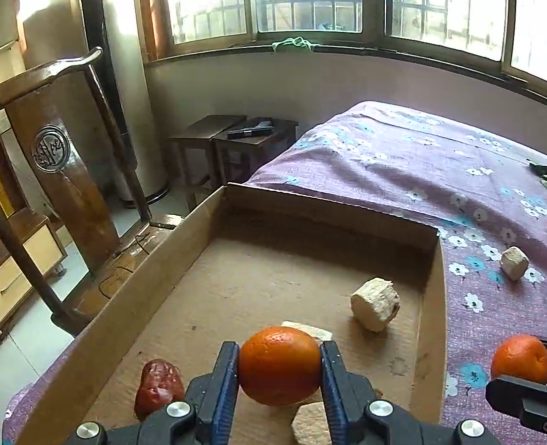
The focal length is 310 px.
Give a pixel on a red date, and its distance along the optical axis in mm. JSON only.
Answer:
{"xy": [157, 385], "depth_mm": 142}

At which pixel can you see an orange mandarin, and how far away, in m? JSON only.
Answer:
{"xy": [280, 365], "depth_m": 0.099}

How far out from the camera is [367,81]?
1.24 metres

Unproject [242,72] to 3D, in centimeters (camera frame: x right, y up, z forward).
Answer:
(-16.5, 80.1, 149.1)

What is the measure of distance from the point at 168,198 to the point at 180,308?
183.2 centimetres

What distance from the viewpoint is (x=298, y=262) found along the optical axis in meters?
0.26

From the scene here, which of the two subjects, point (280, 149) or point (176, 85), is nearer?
point (280, 149)

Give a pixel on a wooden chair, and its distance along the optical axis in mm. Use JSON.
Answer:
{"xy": [69, 191], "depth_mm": 571}

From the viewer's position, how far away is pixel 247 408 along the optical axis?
155 millimetres

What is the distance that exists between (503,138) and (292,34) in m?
1.22

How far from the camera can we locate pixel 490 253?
26.8cm

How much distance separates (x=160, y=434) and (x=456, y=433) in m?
0.08

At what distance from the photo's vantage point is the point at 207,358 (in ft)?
0.60

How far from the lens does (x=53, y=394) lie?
125 millimetres

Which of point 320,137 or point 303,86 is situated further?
point 303,86

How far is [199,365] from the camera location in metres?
0.18

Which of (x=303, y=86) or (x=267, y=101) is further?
(x=267, y=101)

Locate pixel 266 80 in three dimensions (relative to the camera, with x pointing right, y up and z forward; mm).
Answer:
(-37, 735, 1459)

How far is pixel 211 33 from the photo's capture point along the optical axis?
1.67m

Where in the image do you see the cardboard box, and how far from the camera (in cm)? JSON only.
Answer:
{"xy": [430, 302], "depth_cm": 20.3}

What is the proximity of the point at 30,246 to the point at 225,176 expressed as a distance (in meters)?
1.05
